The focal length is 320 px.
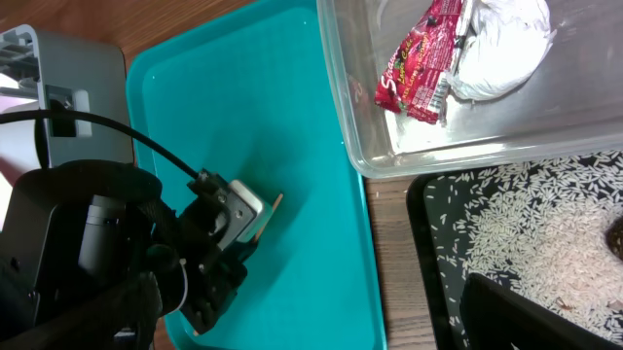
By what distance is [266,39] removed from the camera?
35.2 centimetres

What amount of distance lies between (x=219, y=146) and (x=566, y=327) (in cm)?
37.0

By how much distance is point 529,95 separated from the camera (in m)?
0.255

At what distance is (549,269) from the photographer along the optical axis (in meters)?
0.254

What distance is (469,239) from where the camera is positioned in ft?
0.916

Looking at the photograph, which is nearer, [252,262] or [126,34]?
[252,262]

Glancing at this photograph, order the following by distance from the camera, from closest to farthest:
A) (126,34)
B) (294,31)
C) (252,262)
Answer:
1. (294,31)
2. (252,262)
3. (126,34)

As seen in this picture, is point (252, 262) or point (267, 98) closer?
point (267, 98)

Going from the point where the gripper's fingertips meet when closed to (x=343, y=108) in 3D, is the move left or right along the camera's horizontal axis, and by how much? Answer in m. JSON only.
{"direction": "right", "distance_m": 0.024}

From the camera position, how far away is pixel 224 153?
0.387 m

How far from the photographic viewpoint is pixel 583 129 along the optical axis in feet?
0.794

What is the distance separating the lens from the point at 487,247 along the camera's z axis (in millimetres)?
274

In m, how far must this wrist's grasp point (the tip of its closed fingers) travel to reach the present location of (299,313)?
0.293

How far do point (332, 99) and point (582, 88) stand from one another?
0.205 m

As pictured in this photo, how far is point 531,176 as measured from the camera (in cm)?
25.6

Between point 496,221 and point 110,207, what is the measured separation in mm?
289

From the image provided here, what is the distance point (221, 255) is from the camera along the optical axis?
0.274m

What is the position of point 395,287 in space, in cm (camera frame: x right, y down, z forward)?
(8.6, 11.2, 31.1)

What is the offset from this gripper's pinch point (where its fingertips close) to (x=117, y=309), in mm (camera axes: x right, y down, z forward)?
(-46, -2, -20)

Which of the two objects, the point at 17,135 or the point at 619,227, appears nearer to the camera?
the point at 619,227

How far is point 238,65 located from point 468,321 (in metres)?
0.351

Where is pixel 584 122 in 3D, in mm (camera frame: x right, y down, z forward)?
(213, -39, 242)

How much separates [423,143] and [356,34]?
119mm

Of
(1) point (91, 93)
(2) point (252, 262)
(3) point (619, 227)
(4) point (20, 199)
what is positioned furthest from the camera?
(1) point (91, 93)

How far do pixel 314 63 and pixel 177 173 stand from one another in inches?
9.14

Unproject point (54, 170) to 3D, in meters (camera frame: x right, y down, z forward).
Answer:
(-0.142, -0.002, 0.175)

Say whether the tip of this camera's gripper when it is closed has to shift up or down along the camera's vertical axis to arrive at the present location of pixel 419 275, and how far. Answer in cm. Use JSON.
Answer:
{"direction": "down", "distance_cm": 6.3}
